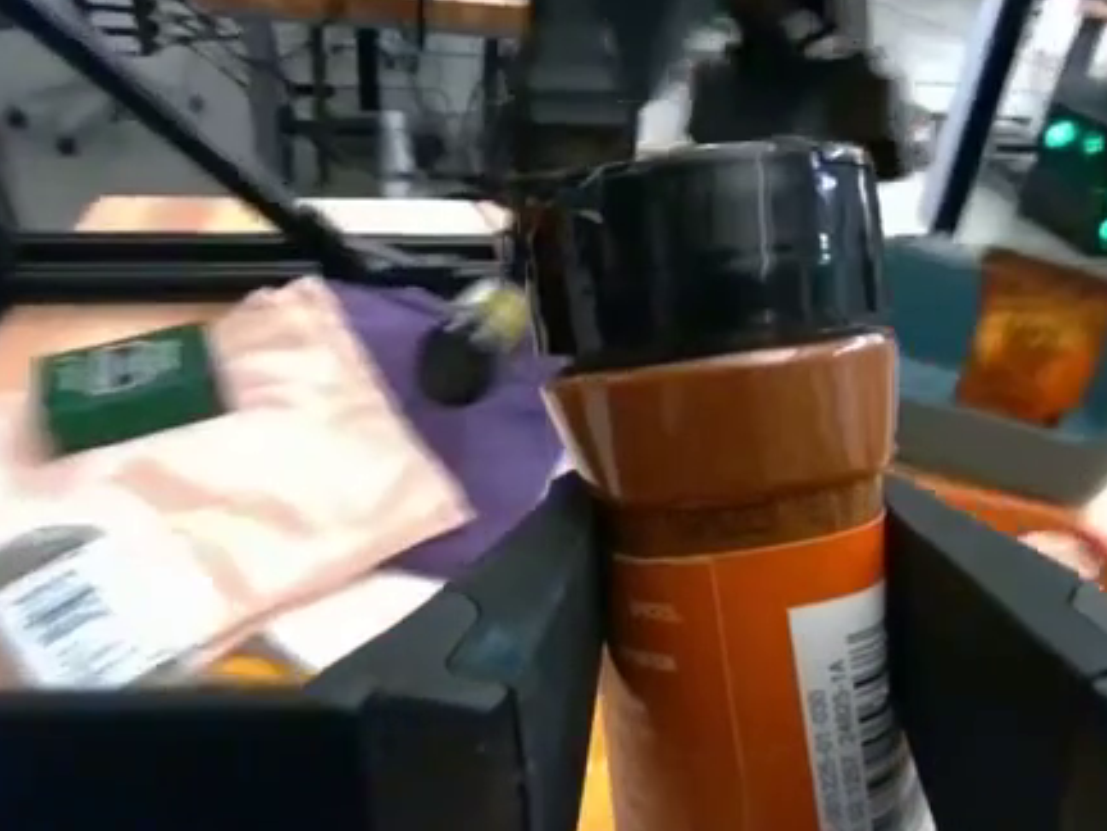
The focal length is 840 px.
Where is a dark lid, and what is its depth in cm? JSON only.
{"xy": [708, 244], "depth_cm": 8.3}
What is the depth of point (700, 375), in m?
0.082
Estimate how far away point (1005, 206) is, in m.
3.788
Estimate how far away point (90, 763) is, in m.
0.037
